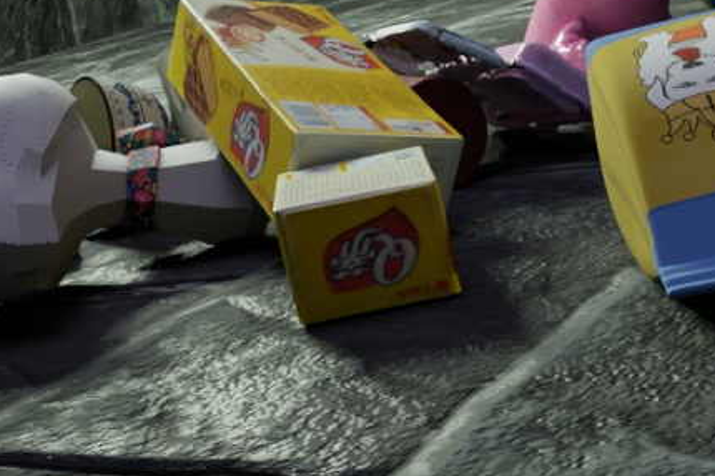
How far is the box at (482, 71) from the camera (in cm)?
109.2
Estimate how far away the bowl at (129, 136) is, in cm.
113.0
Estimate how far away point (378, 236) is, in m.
0.760
